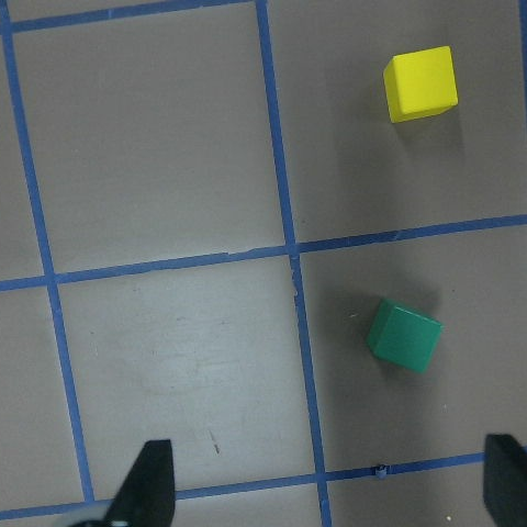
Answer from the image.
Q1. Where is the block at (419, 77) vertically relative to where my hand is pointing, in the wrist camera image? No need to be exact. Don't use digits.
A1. Up one hundred eighty-five millimetres.

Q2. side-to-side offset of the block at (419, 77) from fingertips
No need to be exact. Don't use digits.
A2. Right one hundred millimetres.

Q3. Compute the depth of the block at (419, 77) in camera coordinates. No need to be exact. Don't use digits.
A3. Four hundred thirty-two millimetres.

